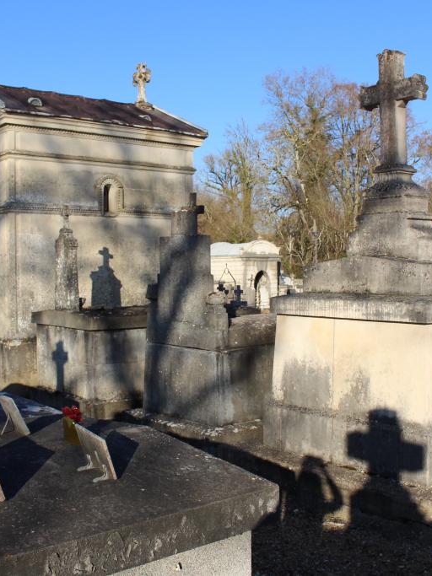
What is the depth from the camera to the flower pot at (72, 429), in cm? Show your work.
Opposite edges: (66, 417), (73, 445)
Actual size parallel to the image plane ≈ 11.1 cm
Size in pixels = √((73 − 66)² + (445 − 417)²) = 29 px
Focal length ≈ 690 px
Depth = focal length × actual size ÷ size in pixels = 690 × 11.1 ÷ 29 = 264.1 cm
